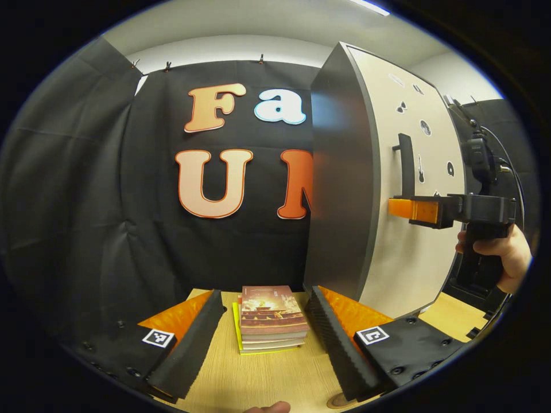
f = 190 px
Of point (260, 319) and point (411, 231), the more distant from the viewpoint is point (260, 319).
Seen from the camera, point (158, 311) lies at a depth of 0.654 metres.
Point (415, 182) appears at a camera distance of 0.276 metres.
